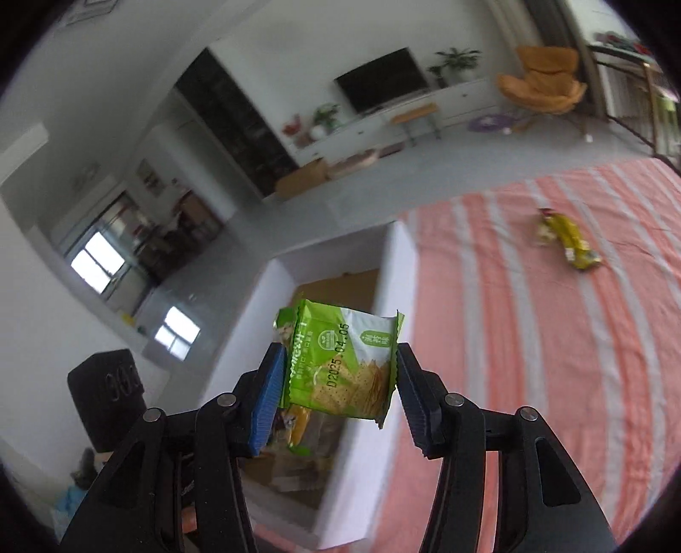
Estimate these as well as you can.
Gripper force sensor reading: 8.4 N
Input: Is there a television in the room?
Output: Yes, there is.
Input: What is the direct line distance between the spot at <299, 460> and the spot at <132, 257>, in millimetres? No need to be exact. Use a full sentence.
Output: The real-world distance between the spot at <299, 460> and the spot at <132, 257> is approximately 5188 millimetres.
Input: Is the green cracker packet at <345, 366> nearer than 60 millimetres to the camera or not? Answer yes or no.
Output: No
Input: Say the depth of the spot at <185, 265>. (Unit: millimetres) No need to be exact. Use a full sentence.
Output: The picture puts the spot at <185, 265> at a depth of 3764 millimetres.
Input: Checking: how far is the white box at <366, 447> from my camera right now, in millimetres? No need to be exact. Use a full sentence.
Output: In camera coordinates, the white box at <366, 447> has a depth of 245 millimetres.
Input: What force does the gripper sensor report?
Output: 8.4 N
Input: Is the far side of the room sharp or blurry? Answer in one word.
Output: Blurry
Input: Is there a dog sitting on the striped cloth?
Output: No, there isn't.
